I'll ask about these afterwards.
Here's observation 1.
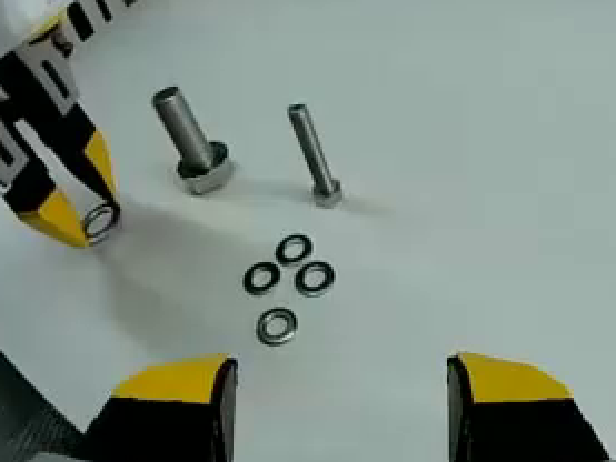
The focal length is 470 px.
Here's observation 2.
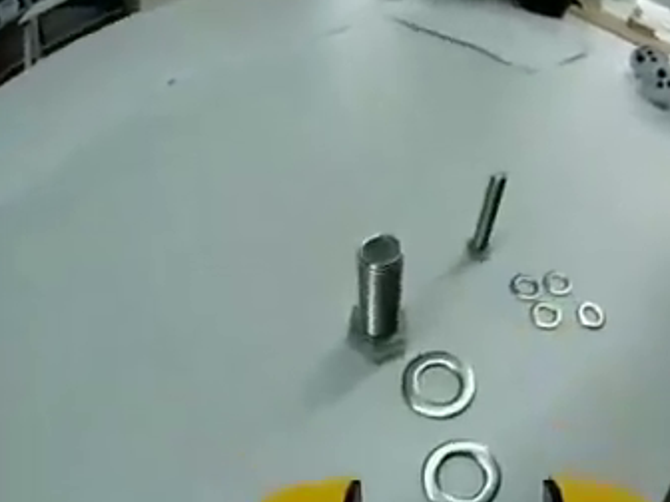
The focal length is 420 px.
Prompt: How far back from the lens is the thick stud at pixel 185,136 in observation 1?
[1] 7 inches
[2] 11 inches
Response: 2

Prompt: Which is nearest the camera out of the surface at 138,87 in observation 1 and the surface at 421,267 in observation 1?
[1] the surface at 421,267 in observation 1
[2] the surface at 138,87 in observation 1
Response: 1

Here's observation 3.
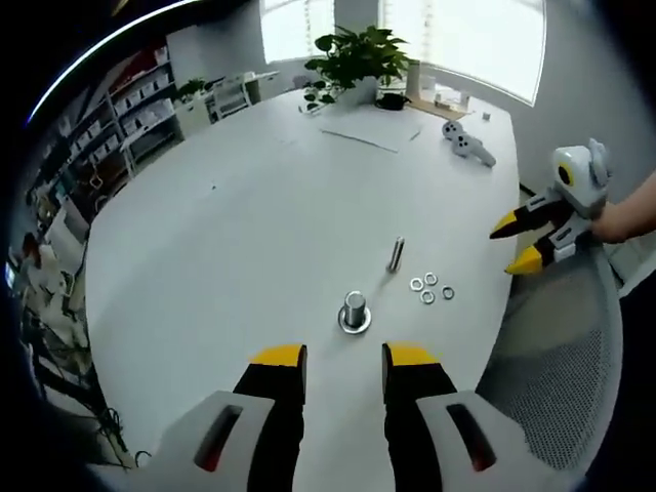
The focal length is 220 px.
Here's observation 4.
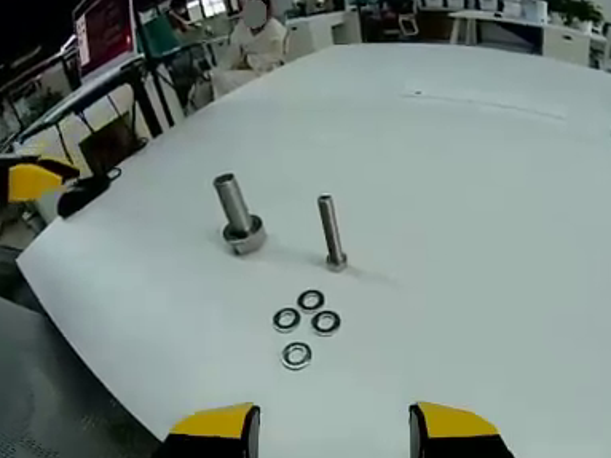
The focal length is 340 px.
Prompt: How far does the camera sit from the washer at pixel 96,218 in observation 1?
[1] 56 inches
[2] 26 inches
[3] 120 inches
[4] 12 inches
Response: 4

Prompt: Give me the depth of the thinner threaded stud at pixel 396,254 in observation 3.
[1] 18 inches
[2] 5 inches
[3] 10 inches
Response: 3

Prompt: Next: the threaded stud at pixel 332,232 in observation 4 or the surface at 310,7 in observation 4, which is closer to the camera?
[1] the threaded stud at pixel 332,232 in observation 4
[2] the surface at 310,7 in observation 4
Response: 1

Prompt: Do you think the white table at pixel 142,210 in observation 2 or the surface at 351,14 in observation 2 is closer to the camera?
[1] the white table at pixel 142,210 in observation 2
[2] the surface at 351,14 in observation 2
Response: 1

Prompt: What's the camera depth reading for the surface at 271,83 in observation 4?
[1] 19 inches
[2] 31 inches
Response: 2

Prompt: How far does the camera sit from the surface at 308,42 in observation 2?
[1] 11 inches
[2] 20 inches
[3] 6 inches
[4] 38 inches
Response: 2

